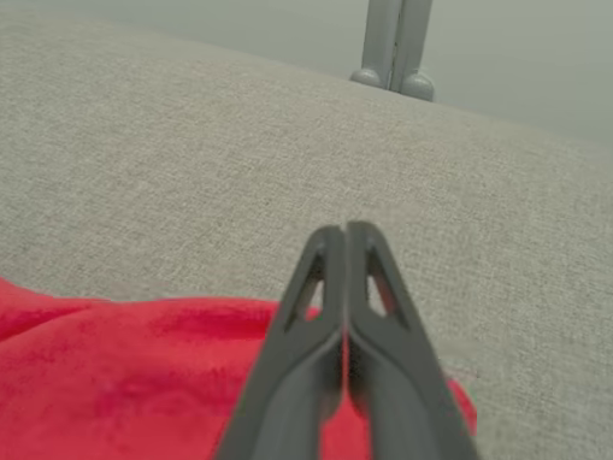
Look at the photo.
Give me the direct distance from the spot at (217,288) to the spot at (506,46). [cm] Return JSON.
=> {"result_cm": 54.5}
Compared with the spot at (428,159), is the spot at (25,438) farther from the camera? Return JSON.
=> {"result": false}
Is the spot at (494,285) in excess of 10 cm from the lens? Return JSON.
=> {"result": true}
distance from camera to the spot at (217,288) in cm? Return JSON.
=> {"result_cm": 23.4}
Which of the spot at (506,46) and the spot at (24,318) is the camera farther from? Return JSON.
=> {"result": "spot at (506,46)"}
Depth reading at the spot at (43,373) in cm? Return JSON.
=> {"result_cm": 16.2}
